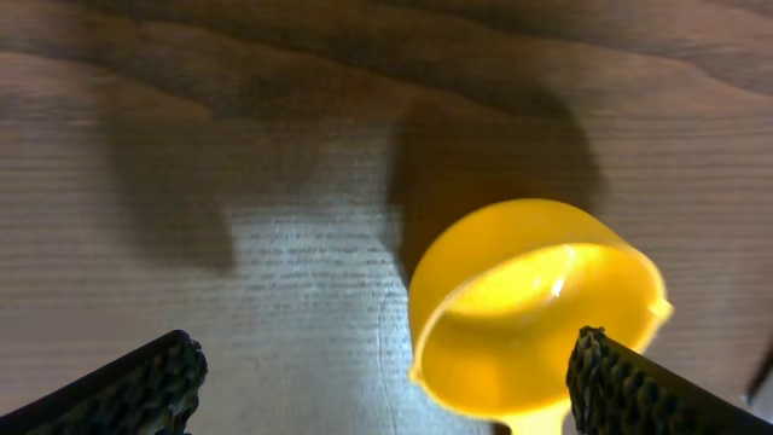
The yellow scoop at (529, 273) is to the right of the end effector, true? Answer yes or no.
Yes.
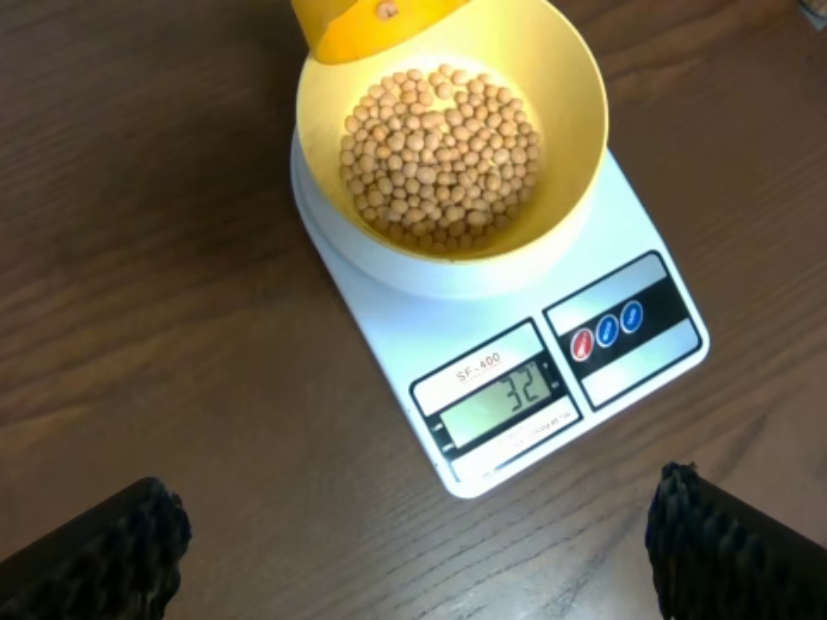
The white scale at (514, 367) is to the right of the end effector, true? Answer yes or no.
Yes.
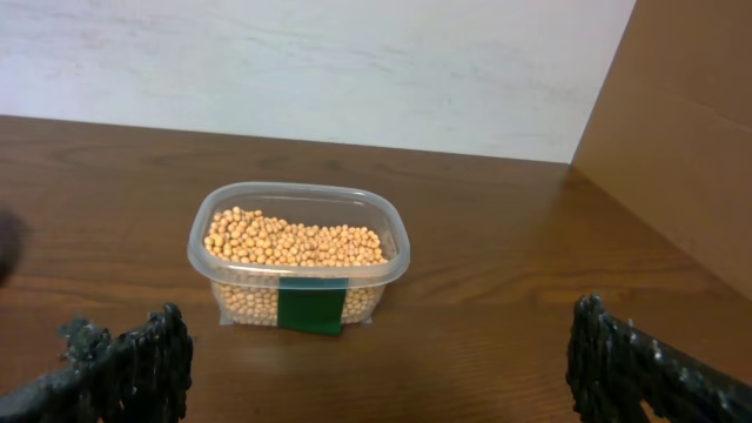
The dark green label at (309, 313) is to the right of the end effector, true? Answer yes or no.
No.
